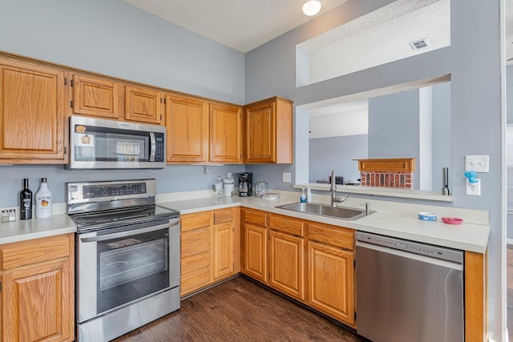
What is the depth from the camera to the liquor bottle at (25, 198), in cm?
191.4
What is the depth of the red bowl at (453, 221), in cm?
176.1
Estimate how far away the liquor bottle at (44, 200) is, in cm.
196.9
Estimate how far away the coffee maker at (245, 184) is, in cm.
334.3
